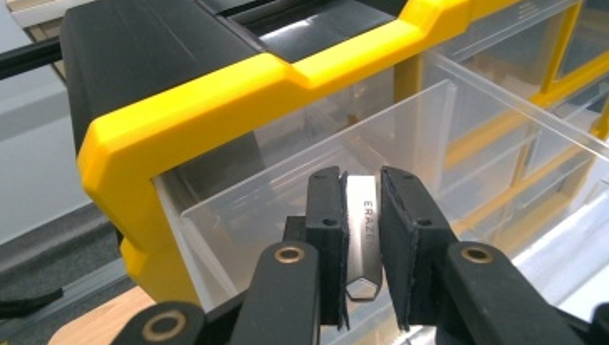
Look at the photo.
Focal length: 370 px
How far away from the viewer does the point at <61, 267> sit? 127.2 cm
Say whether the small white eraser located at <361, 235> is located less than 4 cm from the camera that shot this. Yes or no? No
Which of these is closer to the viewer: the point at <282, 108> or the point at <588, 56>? The point at <282, 108>
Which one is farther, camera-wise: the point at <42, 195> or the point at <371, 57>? The point at <42, 195>
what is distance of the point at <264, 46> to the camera 14.1 cm
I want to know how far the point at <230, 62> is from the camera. 12.6 cm
